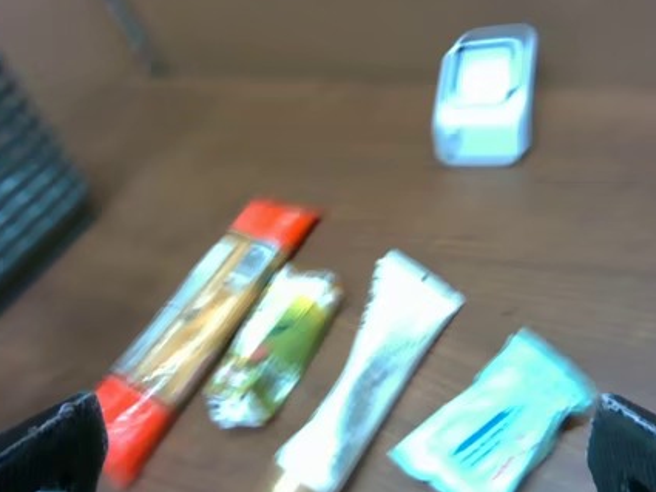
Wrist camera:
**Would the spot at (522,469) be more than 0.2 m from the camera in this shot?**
Yes.

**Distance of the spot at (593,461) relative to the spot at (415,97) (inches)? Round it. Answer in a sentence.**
The straight-line distance between the spot at (415,97) and the spot at (593,461) is 25 in.

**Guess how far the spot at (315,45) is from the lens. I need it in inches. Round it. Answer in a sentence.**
Along the camera's viewing axis, the spot at (315,45) is 30 in out.

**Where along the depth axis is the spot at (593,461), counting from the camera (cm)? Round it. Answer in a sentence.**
Measured from the camera, the spot at (593,461) is 9 cm away.

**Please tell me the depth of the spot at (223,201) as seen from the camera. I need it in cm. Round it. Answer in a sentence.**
Measured from the camera, the spot at (223,201) is 65 cm away.

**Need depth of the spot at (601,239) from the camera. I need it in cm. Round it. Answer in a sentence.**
From the lens, the spot at (601,239) is about 43 cm away.

